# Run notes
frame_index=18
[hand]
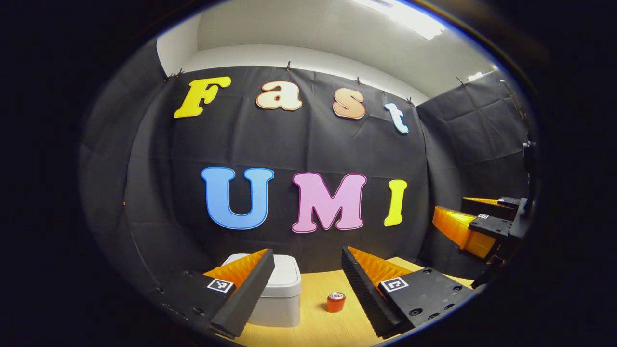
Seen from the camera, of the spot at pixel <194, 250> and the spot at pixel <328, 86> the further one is the spot at pixel <328, 86>.
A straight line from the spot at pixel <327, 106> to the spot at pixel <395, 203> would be 28.3 in long.
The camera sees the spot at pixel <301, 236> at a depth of 26.7 in.
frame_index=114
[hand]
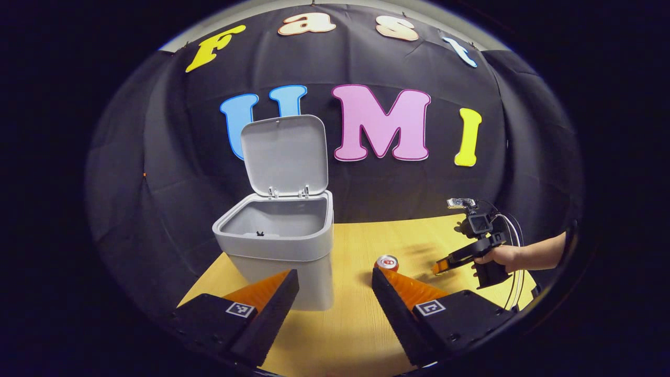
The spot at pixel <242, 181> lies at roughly 24.0 in from the camera.
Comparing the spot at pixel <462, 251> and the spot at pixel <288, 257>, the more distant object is the spot at pixel <462, 251>.
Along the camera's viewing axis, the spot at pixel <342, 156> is 22.8 in out.
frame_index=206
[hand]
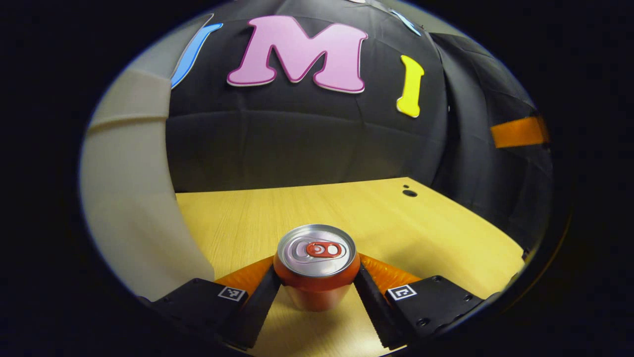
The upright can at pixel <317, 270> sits 3.5 in from the camera.
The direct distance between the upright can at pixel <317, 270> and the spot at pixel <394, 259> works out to 9.3 in.
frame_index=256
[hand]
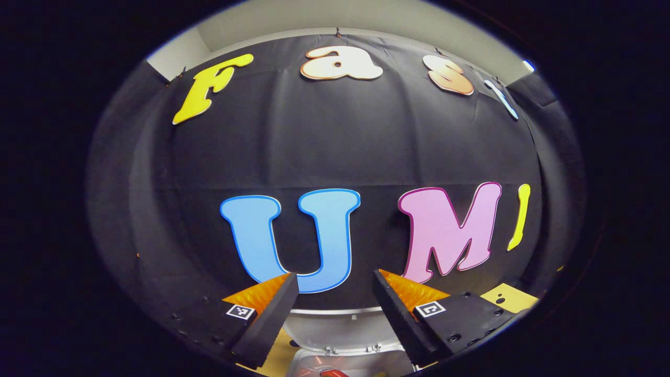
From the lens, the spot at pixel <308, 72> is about 13.5 in away.
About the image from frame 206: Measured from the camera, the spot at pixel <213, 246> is 9.5 in away.
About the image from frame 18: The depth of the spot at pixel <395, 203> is 30.6 in.
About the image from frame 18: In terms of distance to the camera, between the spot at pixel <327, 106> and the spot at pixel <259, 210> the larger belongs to the spot at pixel <327, 106>.
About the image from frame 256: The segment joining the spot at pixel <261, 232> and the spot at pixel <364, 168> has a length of 11.0 in.
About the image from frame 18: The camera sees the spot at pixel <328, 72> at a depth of 35.6 in.
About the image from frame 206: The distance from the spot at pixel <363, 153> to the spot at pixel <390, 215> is 9.7 in.
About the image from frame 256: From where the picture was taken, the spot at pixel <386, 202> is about 13.6 in away.
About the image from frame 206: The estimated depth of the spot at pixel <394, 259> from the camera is 9.6 in.
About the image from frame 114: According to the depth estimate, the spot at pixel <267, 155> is 13.7 in from the camera.
